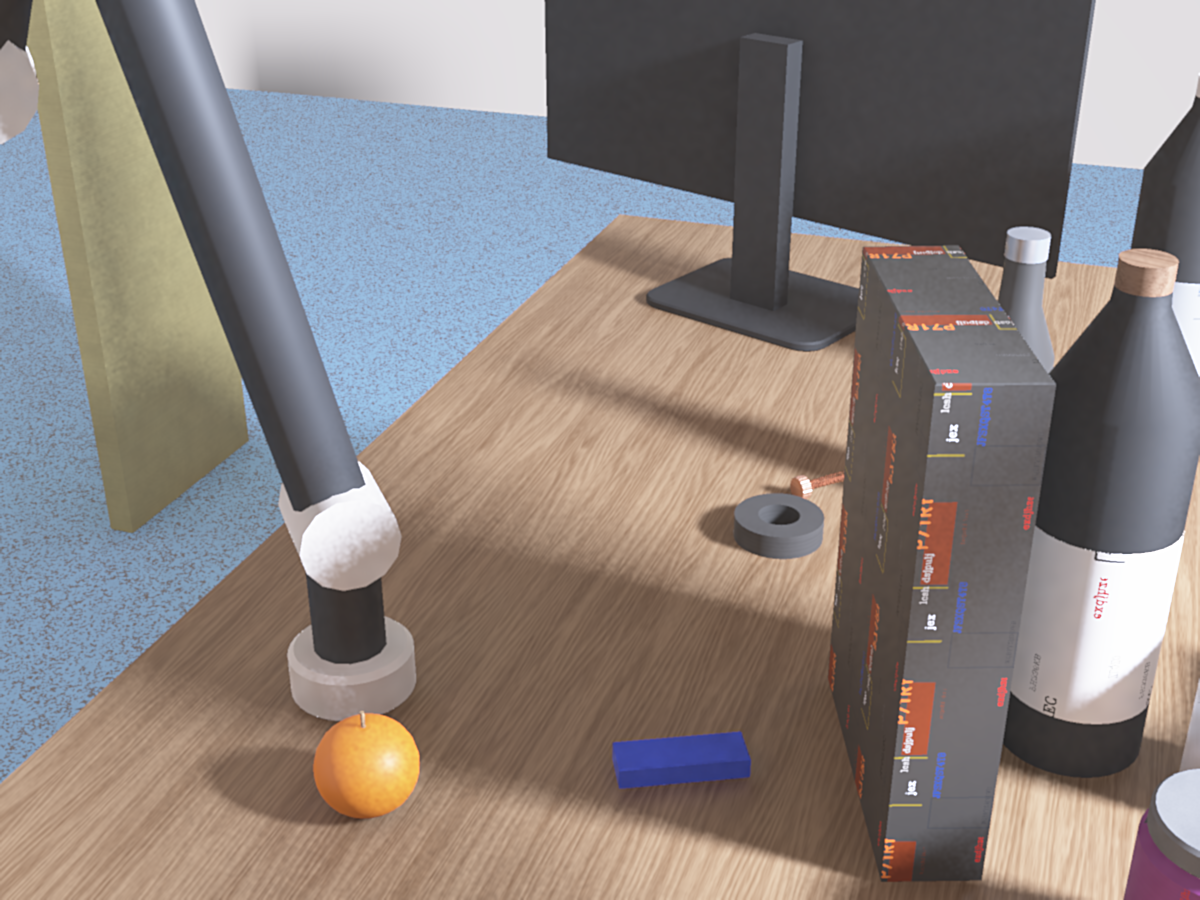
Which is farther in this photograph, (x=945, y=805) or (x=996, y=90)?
(x=996, y=90)

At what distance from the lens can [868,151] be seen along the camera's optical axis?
4.673ft

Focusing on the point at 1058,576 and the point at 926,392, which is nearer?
the point at 926,392

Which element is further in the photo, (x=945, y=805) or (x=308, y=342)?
(x=308, y=342)

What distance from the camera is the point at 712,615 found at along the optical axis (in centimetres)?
104.8

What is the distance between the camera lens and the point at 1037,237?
106.2 cm

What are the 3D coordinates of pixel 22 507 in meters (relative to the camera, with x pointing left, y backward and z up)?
(1.178, -3.043, -0.117)

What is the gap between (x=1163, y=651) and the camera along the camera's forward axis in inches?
39.64

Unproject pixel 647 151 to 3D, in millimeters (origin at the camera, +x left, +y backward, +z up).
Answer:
(-51, -1601, 320)

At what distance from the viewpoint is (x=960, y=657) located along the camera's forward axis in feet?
2.446

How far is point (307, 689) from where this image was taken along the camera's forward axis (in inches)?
36.74

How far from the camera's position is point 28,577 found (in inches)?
110.35

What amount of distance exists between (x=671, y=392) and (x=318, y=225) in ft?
11.342

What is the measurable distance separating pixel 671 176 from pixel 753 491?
0.505 meters

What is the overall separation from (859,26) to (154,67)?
0.816 m

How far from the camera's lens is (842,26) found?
1395 mm

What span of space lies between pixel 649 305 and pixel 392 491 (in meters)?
0.460
